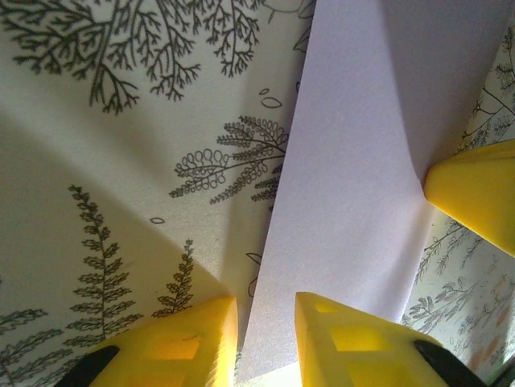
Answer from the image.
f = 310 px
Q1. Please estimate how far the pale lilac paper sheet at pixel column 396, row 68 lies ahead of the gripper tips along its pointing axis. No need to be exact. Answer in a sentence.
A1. The remaining forward travel before the fingers are even with the pale lilac paper sheet at pixel column 396, row 68 is 0.04 meters.

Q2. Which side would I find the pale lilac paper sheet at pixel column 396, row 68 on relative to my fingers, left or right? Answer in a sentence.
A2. To line up with the pale lilac paper sheet at pixel column 396, row 68, the gripper must shift right.

